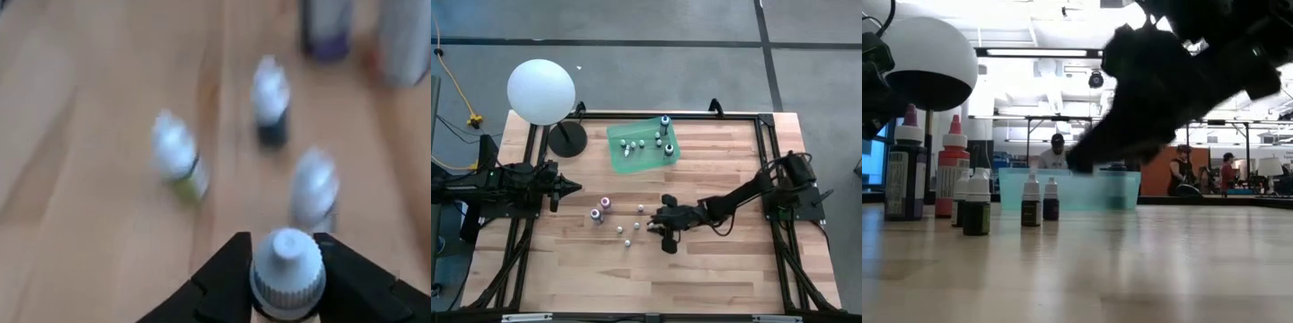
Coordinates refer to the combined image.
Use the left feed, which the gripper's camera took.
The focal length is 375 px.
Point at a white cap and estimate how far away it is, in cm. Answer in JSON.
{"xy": [286, 271], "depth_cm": 7.6}
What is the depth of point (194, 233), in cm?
17.8
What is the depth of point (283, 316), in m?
0.081
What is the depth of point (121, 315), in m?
0.159
